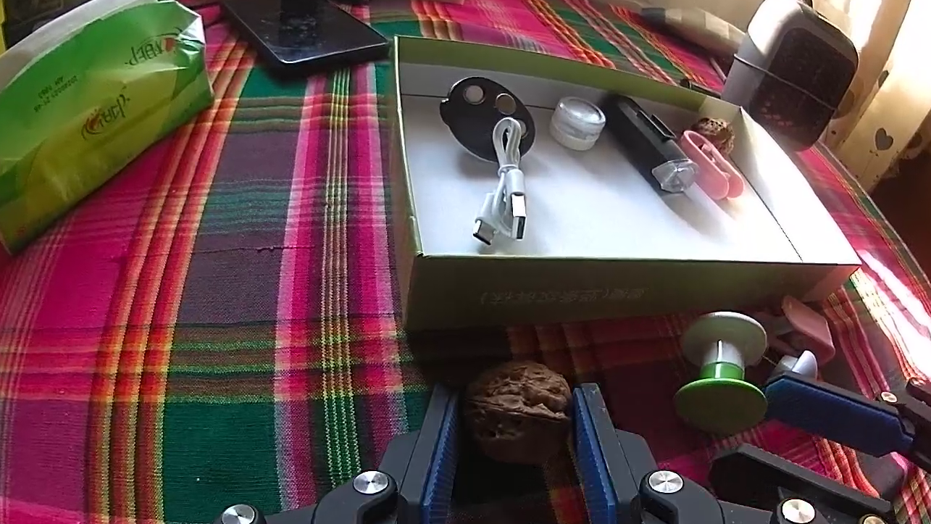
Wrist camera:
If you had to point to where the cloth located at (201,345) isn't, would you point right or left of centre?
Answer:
right
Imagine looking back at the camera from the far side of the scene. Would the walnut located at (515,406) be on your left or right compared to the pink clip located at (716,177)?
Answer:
right
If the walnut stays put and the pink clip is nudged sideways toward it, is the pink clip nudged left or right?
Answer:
left
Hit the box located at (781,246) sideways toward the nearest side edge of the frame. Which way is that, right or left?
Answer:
right
